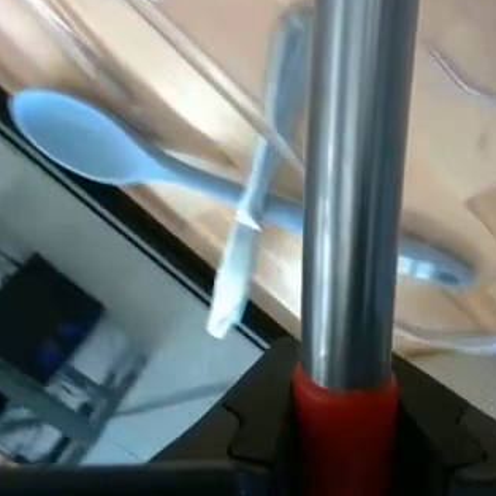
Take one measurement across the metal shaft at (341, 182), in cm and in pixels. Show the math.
Actual size: about 1.3 cm
Endpoints: (307, 181), (401, 186)
Apparent size = sqrt((401 - 307)^2 + (186 - 181)^2) = 94 px
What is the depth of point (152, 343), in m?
2.746
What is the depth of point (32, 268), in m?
2.502
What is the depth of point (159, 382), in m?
3.106
